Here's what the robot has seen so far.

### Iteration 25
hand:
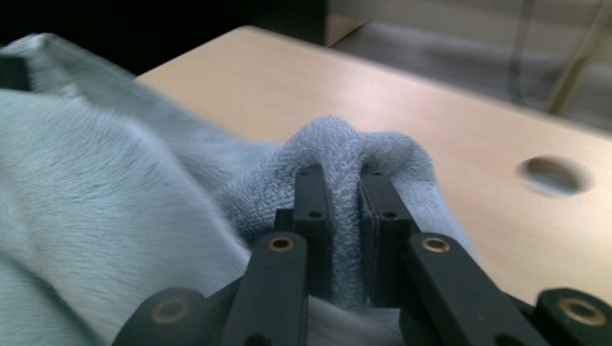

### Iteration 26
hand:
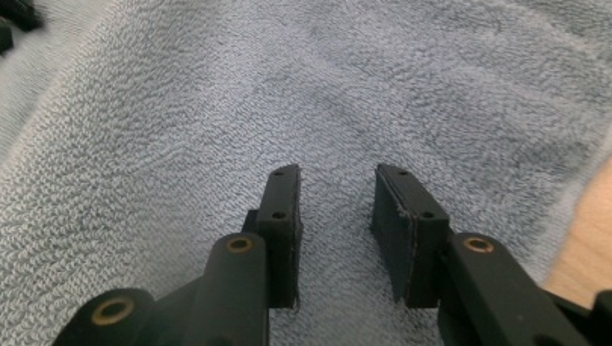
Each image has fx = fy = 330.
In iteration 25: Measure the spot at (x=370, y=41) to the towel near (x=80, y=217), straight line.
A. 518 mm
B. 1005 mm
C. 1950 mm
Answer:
C. 1950 mm
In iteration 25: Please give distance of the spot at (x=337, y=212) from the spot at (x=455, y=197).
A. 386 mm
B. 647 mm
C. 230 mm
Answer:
C. 230 mm

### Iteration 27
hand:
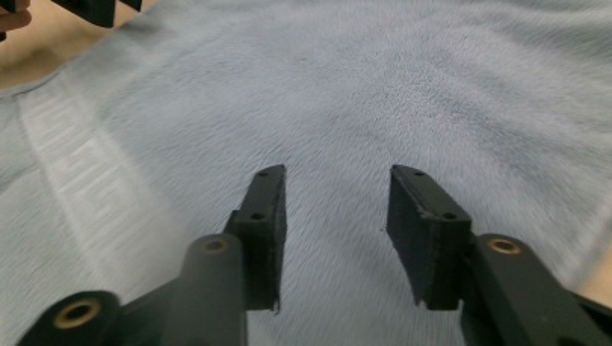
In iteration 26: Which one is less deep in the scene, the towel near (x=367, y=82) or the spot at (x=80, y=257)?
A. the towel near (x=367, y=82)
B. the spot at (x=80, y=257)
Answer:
B. the spot at (x=80, y=257)
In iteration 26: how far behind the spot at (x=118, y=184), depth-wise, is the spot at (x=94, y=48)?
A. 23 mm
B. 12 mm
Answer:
A. 23 mm
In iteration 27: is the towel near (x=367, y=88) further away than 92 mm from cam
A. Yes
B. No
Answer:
A. Yes
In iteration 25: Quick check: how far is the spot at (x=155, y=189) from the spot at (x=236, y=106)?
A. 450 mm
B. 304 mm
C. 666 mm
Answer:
B. 304 mm
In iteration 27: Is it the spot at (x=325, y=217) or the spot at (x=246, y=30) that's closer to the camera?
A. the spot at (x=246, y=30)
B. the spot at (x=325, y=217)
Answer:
B. the spot at (x=325, y=217)
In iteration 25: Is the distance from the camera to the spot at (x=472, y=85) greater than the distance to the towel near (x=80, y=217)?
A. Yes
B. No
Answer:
A. Yes
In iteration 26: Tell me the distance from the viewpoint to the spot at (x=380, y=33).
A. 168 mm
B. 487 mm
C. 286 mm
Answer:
A. 168 mm
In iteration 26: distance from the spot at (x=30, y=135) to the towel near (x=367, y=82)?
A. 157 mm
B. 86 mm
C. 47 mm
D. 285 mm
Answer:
A. 157 mm
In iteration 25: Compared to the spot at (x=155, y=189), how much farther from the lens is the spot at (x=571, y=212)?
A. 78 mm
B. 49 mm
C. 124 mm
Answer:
C. 124 mm
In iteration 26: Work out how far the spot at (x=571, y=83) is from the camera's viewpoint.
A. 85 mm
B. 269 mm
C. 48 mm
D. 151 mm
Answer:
D. 151 mm
